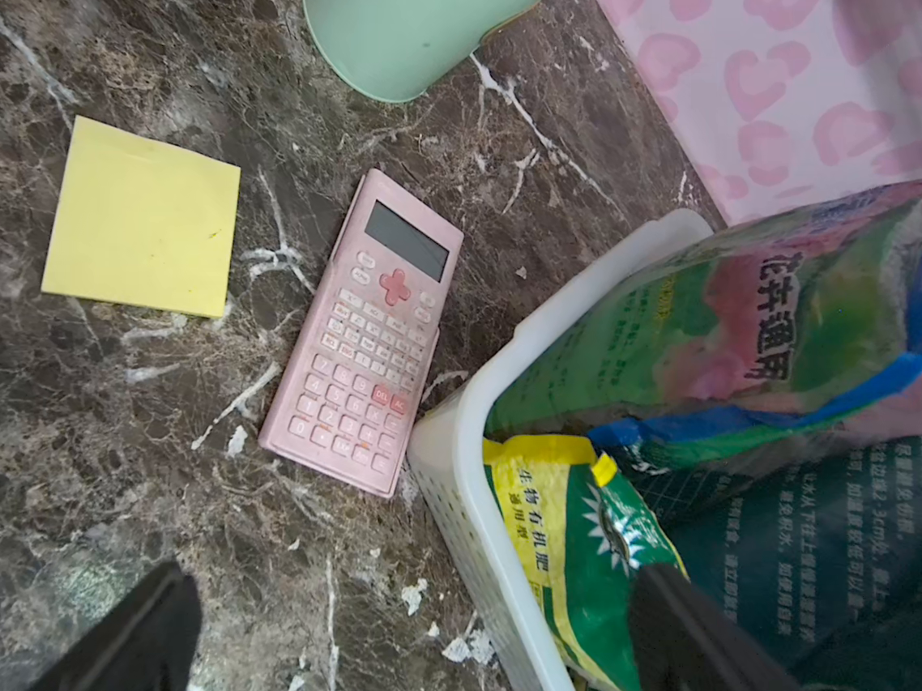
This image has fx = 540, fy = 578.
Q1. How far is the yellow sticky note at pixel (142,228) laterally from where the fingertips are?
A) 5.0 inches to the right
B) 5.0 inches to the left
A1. B

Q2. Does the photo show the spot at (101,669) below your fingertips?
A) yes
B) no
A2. A

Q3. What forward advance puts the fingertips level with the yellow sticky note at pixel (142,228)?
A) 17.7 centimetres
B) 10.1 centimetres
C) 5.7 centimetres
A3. A

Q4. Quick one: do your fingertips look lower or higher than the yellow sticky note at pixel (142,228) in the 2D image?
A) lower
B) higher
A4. A

